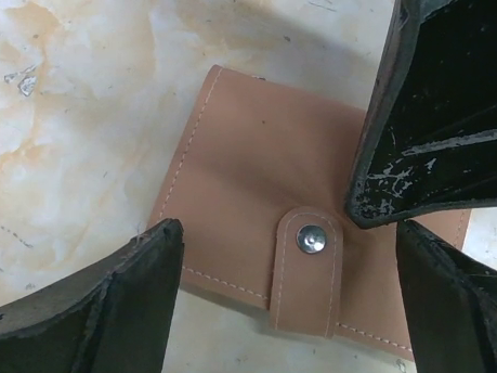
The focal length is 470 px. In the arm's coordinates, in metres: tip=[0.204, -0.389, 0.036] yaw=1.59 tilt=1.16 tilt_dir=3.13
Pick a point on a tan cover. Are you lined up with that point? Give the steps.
Tan cover: pixel (265, 150)
Going straight down, the gripper lands at: (286, 235)
Gap right in the image ≈ -0.007 m
Gap up in the image ≈ 0.030 m
Image right, in the arm's axes = (cos(yaw), sin(yaw)) = (cos(1.59), sin(1.59)) = (-0.019, 1.000)
Image up, in the arm's axes = (-sin(yaw), cos(yaw)) = (-1.000, -0.019)
Move = gap right * image right + gap up * image up = -0.007 * (-0.019, 1.000) + 0.030 * (-1.000, -0.019) = (-0.030, -0.008) m
Goal = tip + move = (0.204, -0.389) + (-0.030, -0.008) = (0.174, -0.397) m
Length of the move = sqrt((-0.030)^2 + (-0.008)^2) = 0.031 m
Lined up (within 0.02 m)? 0.031 >= 0.02, so no
